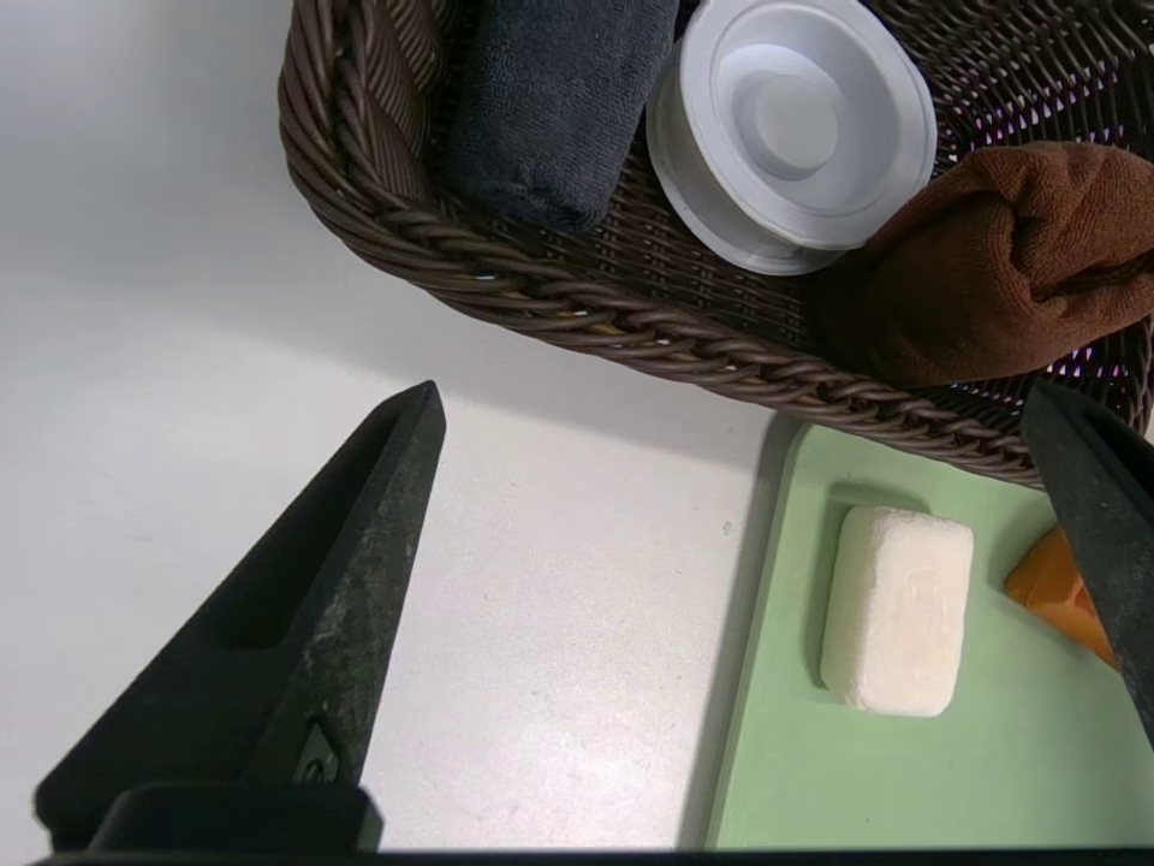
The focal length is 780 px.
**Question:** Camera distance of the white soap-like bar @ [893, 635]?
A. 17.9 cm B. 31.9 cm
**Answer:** B. 31.9 cm

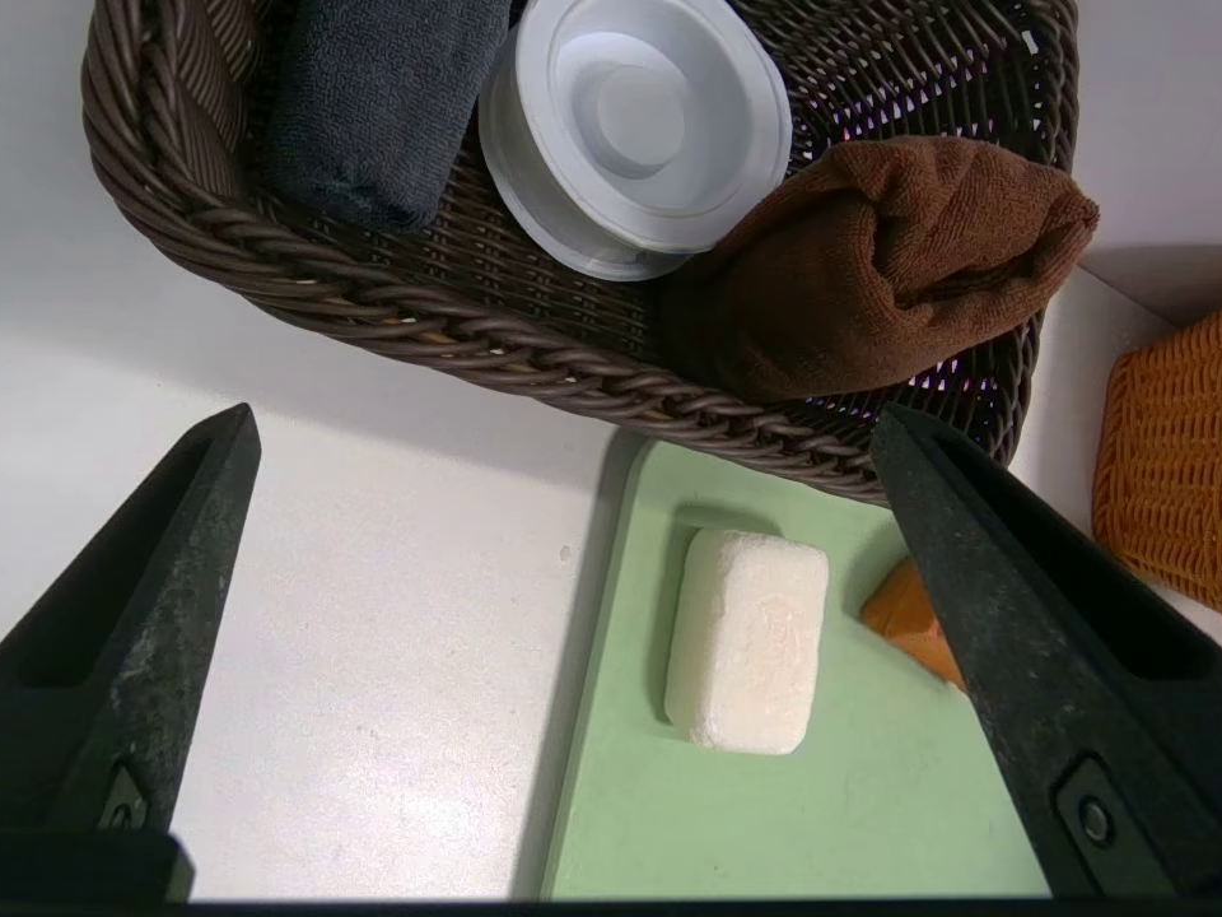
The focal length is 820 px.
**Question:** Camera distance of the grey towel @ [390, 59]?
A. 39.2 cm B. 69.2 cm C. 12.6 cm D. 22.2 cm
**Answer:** D. 22.2 cm

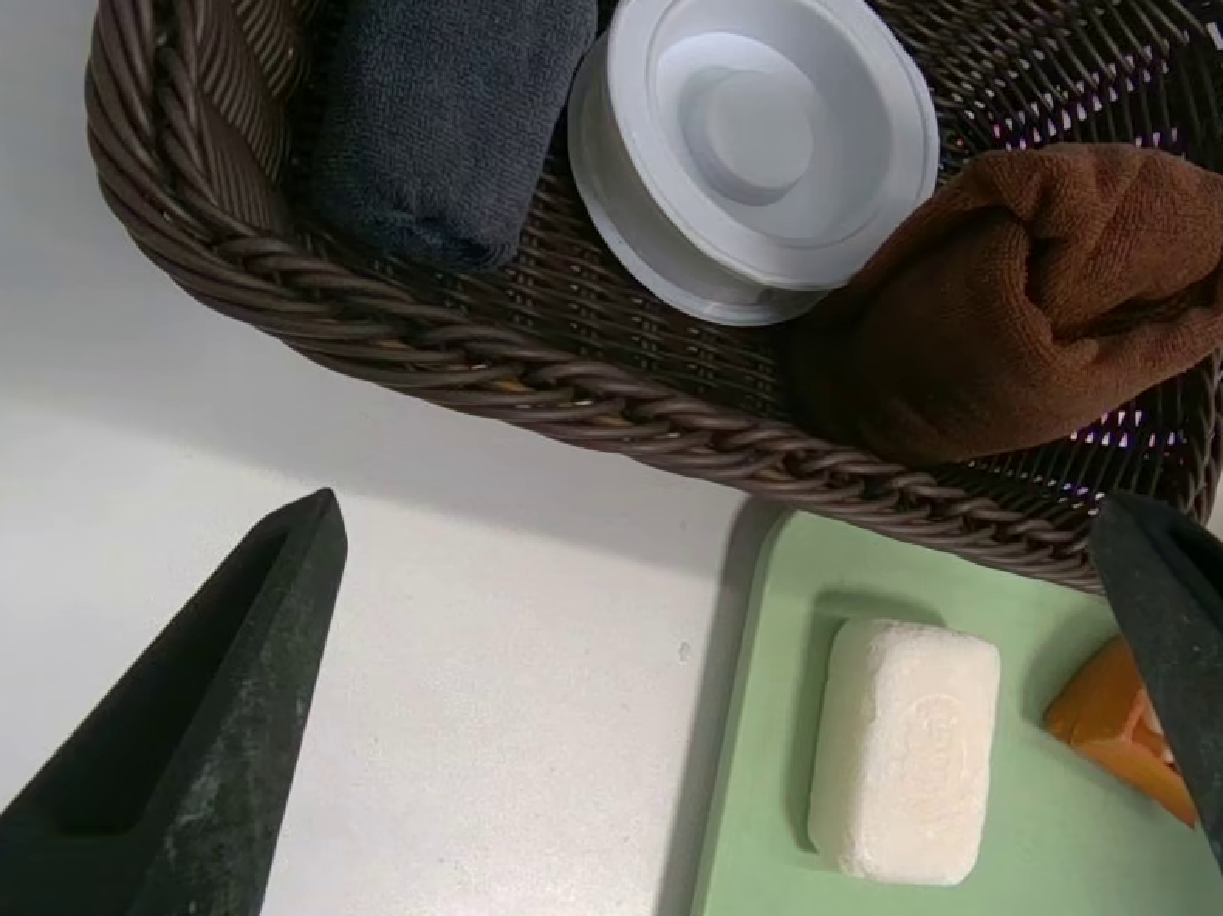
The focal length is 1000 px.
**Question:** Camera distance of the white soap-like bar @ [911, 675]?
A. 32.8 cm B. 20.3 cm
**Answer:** A. 32.8 cm

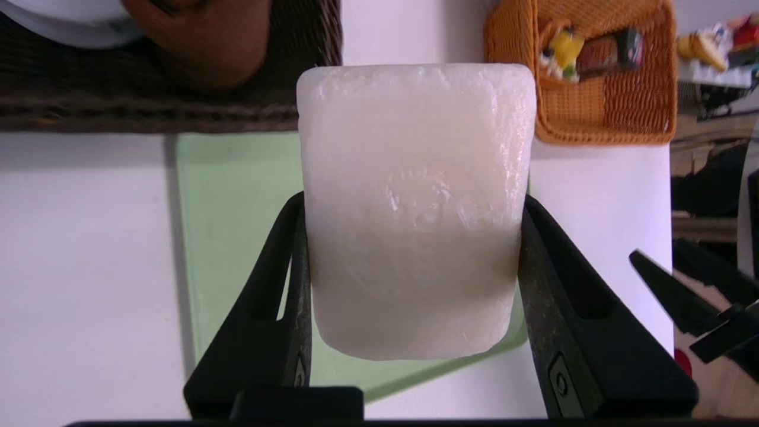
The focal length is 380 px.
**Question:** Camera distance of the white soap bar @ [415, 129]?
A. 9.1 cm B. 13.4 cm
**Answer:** A. 9.1 cm

